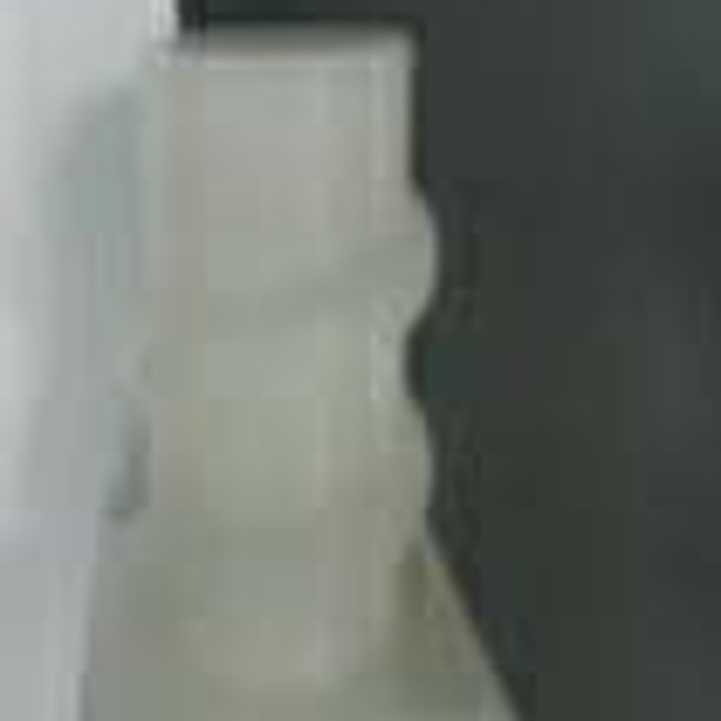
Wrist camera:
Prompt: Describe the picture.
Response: A blurry close-up of a pale, translucent cylinder with rounded spiral ridges above a flared base, against a dark background on the right and a light one on the left.

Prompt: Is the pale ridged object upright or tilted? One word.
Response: Upright

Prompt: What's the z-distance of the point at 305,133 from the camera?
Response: The photo places the point at 305,133 at a depth of 65 millimeters.

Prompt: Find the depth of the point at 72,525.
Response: From the lens, the point at 72,525 is about 98 millimeters away.

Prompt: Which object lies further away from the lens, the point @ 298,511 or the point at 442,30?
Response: Of the point @ 298,511 and the point at 442,30, the more remote from the camera is the point at 442,30.

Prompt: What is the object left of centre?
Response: It looks like the pale, threaded neck of a plastic bottle or tube.

